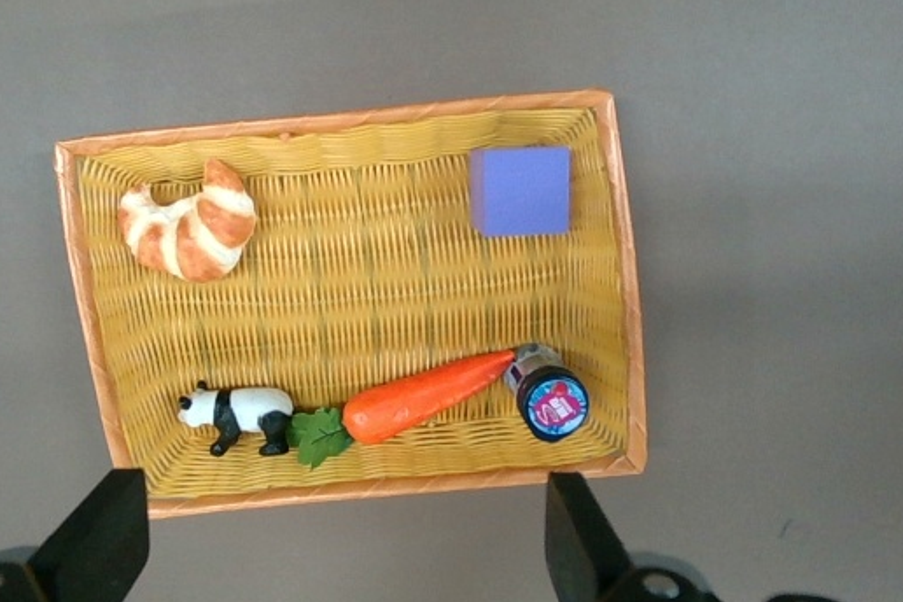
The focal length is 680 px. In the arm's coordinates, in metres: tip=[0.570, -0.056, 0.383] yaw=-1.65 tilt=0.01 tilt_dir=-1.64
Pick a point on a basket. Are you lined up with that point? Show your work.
Basket: pixel (366, 282)
Going straight down, the gripper lands at: (371, 292)
Error right in the picture ≈ -0.004 m
Error up in the picture ≈ 0.008 m
Picture right, in the arm's axes = (cos(yaw), sin(yaw)) = (cos(-1.65), sin(-1.65)) = (-0.079, -0.997)
Picture up, in the arm's axes = (-sin(yaw), cos(yaw)) = (0.997, -0.079)
Move = error right × picture right + error up × picture up = -0.004 × (-0.079, -0.997) + 0.008 × (0.997, -0.079) = (0.008, 0.003) m
Goal = tip + move = (0.570, -0.056) + (0.008, 0.003) = (0.578, -0.053) m
Length of the move = √(0.008² + 0.003²) = 0.009 m
Lined up (within 0.02 m)? 0.009 < 0.02, so yes
